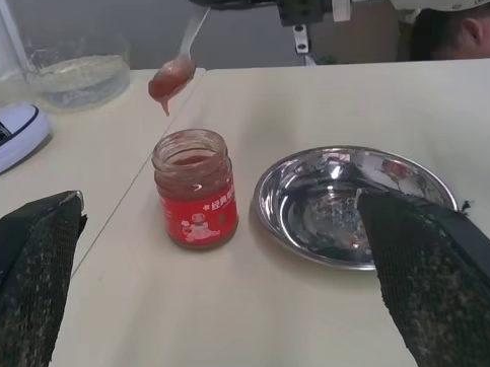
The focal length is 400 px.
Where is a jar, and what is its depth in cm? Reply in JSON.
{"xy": [195, 188], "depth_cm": 25.9}
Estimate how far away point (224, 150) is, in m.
0.271
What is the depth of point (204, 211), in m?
0.270
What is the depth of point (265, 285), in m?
0.267
